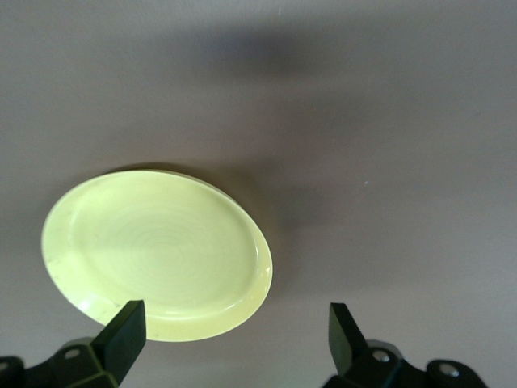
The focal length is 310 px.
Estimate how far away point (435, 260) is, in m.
0.276
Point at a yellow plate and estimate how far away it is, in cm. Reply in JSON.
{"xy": [158, 238], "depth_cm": 25.9}
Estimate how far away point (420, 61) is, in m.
0.194
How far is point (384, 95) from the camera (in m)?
0.204
